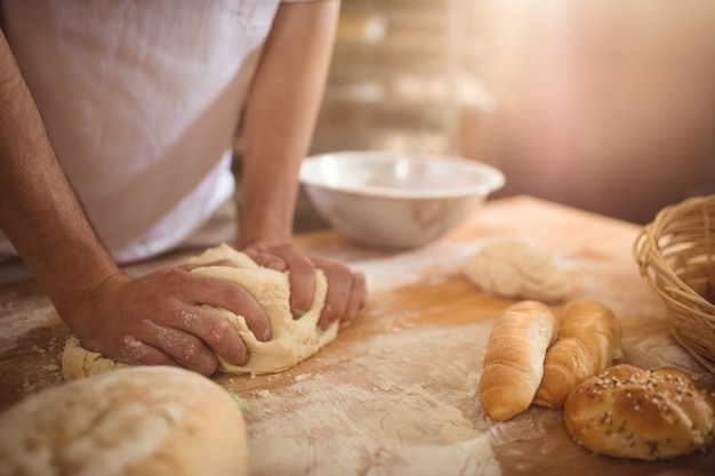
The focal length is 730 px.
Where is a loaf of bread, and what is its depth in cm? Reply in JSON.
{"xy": [515, 358], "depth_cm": 67.9}
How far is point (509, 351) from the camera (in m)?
0.691
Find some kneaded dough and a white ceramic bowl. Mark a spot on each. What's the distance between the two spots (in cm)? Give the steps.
Kneaded dough: at (274, 306), depth ≈ 73.8 cm
White ceramic bowl: at (396, 194), depth ≈ 97.0 cm
Difference across the image ≈ 18.7 cm
Depth difference = 97.0 - 73.8 = 23.2 cm
Straight-line distance = sqrt(difference across the image^2 + depth difference^2) = sqrt(18.7^2 + 23.2^2) = 29.8 cm
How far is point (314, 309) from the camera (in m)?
0.768
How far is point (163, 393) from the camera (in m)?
0.572
